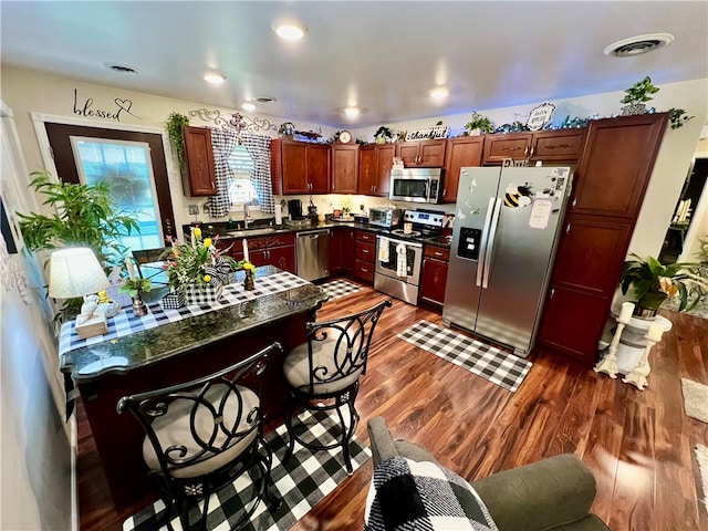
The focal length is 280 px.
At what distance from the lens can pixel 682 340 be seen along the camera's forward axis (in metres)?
3.22

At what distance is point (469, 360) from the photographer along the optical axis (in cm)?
274

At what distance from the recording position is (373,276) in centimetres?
435

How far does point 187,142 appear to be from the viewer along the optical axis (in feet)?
10.8

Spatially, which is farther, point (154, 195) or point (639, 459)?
point (154, 195)

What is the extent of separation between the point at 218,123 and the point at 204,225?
52.8 inches

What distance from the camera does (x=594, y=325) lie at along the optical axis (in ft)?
8.50

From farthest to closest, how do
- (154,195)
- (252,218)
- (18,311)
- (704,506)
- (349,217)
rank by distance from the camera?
(349,217), (252,218), (154,195), (704,506), (18,311)

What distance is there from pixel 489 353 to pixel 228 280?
2.58 m

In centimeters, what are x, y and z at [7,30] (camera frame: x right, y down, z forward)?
(-211, -143, 169)

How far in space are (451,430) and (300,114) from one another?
13.4 ft

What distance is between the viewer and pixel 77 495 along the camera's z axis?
1.49 metres

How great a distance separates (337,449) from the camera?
178 cm

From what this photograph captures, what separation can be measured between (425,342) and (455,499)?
2370 millimetres

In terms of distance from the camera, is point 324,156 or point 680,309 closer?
point 680,309

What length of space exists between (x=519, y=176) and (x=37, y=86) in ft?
14.6

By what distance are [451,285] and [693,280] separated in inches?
73.7

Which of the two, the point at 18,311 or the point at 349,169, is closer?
the point at 18,311

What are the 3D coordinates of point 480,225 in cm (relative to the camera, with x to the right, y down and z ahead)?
(131, -42, 287)

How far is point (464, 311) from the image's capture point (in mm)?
3189

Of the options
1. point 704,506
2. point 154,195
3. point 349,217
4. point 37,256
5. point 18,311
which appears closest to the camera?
point 18,311

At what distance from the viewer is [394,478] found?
2.37 feet

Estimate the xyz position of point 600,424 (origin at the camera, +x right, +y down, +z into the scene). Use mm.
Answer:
(1803, 1163, 2035)
